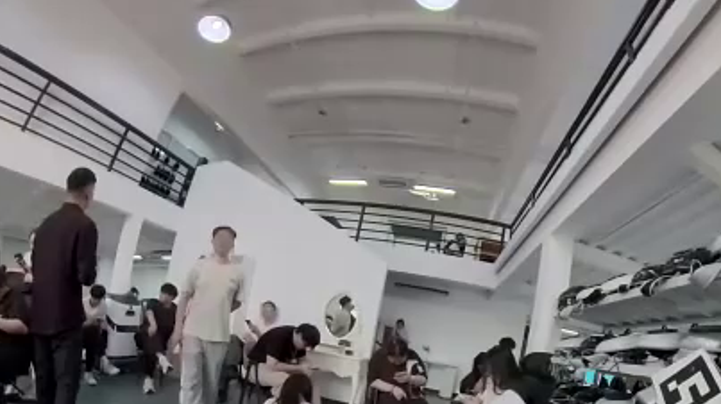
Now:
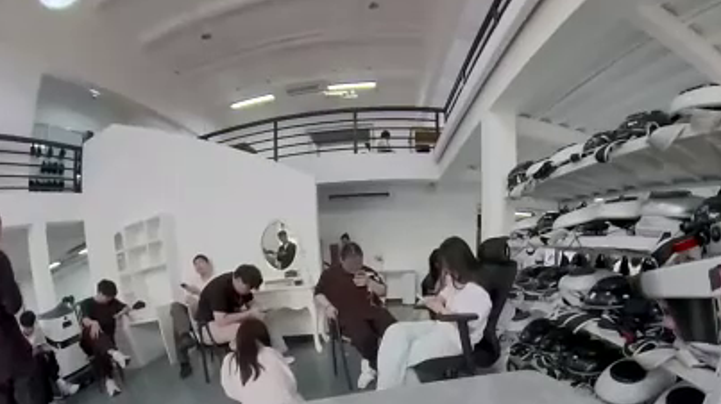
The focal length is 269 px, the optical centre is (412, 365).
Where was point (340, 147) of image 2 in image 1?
[414, 242]
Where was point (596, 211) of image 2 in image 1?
[638, 340]
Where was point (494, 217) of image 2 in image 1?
[541, 333]
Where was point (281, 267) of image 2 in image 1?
[337, 334]
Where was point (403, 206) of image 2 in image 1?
[459, 306]
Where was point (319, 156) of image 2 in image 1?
[394, 246]
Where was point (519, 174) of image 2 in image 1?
[570, 296]
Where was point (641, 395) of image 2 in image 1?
out of view
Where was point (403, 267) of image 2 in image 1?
[447, 361]
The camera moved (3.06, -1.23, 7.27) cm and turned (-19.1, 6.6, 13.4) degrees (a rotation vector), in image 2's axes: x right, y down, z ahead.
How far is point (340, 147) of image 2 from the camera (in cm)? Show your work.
Same point in image 1: (414, 242)
Lens distortion: too large to triangulate
Depth by eye ≈ 405.4 cm
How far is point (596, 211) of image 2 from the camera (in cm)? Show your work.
Same point in image 1: (638, 340)
Lens distortion: too large to triangulate
Depth by eye ≈ 116.4 cm
